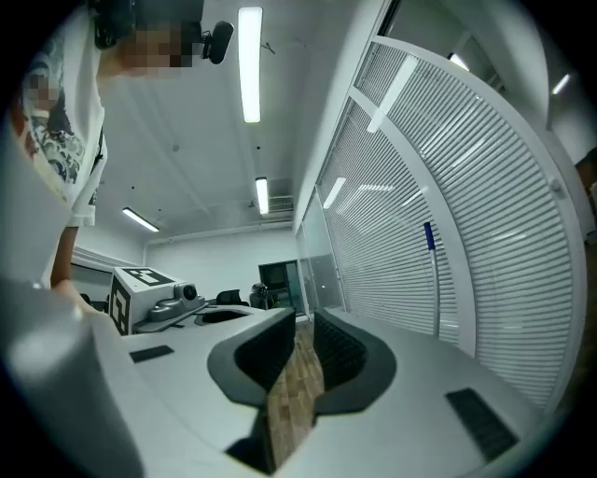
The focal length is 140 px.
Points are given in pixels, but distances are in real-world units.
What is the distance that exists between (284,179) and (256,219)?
159.9 cm

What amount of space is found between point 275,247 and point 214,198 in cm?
233.5

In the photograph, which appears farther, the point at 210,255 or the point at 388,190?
the point at 210,255

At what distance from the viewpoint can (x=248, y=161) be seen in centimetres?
271.5

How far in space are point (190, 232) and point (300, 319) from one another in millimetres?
4350

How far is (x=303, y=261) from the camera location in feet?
12.07

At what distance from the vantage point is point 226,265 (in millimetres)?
3899

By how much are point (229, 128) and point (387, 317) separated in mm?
3299

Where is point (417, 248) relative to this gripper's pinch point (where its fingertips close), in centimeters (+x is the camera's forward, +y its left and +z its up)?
(50.7, -61.5, -0.5)

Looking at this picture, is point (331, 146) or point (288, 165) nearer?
point (331, 146)

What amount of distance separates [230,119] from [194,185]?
1.84 m

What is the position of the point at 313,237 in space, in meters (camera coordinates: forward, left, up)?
(2.456, -0.212, 0.002)

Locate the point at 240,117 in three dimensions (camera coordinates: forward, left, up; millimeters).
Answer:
(1783, 1024, 2002)

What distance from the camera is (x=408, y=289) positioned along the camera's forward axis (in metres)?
0.68

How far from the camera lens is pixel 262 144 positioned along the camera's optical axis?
8.189 ft

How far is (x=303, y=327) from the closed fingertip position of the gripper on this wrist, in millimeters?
3812

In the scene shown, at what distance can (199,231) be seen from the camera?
12.431 ft

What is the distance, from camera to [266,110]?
186.9 cm

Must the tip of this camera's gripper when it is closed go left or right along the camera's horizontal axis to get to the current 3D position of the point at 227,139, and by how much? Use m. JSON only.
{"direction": "left", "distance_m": 1.371}

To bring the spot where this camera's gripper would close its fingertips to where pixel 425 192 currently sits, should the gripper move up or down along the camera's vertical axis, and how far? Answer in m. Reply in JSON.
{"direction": "up", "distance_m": 0.266}

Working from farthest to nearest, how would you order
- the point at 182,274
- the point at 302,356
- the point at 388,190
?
1. the point at 182,274
2. the point at 302,356
3. the point at 388,190

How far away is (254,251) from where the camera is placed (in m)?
4.22

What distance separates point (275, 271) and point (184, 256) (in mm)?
2995

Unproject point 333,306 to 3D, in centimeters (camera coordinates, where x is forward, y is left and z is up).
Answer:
(189.4, -46.0, -100.6)

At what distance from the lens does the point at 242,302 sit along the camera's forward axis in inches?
58.85

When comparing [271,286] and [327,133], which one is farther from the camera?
[271,286]

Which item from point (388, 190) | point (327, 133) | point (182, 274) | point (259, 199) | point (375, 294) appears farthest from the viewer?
point (182, 274)
